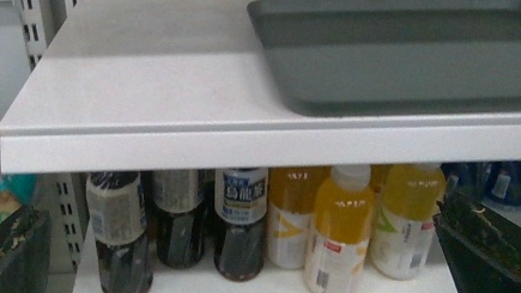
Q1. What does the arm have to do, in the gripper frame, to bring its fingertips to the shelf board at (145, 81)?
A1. 5.3 cm to the left / 13.9 cm down / 32.3 cm forward.

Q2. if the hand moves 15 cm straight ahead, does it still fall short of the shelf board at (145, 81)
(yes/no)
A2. Yes.

